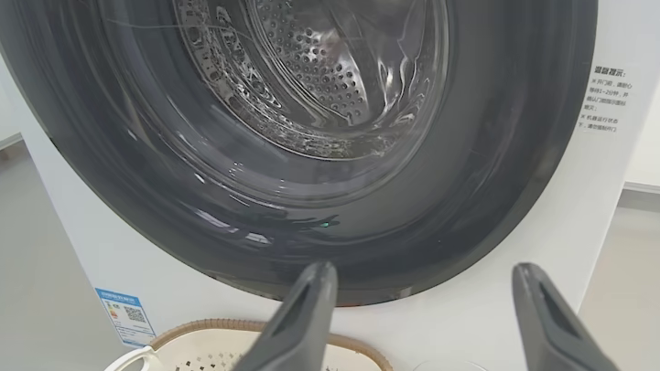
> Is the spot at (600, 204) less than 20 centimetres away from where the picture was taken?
no
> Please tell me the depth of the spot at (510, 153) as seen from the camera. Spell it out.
thirty-one centimetres
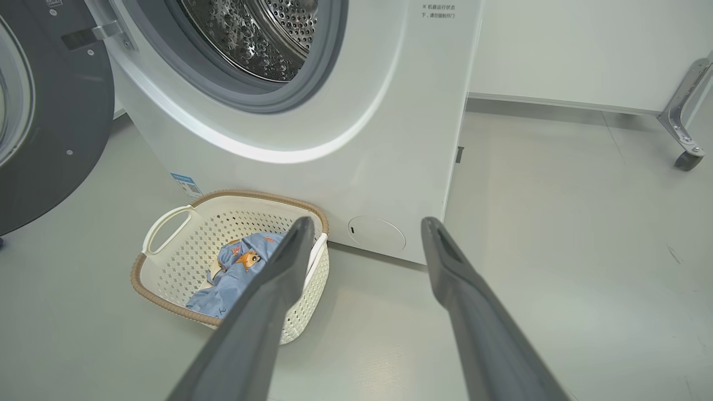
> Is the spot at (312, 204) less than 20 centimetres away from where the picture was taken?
no
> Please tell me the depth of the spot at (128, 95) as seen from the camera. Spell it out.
forty-six centimetres
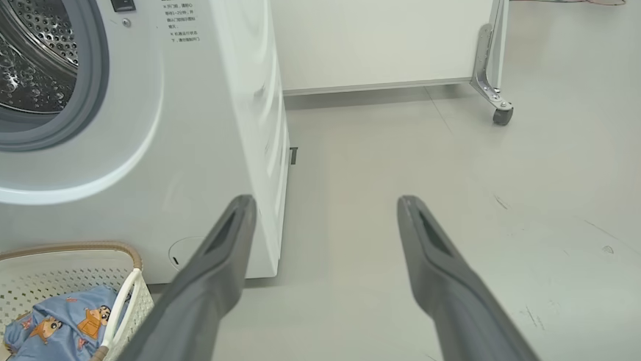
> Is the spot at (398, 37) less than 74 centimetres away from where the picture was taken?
no
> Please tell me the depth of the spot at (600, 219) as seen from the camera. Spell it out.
seventy-one centimetres
